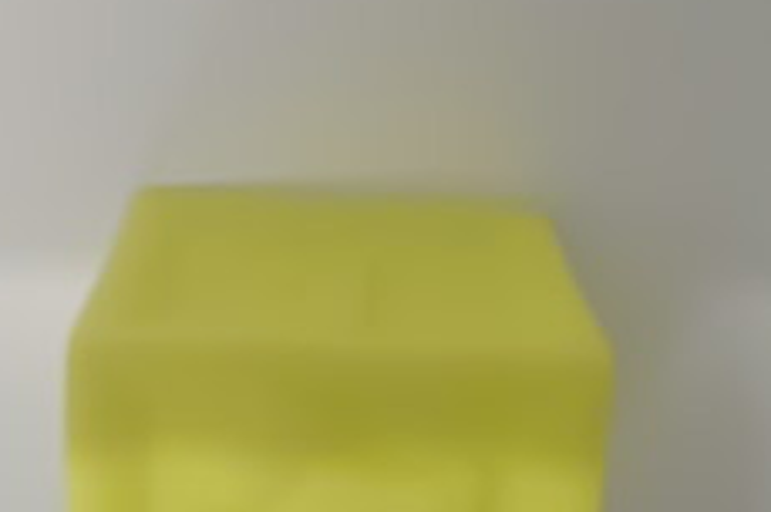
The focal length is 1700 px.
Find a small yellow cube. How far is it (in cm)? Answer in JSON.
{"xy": [341, 395], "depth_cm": 17.0}
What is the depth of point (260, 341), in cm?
17.0
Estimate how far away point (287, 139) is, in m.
0.219
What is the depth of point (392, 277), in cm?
19.1
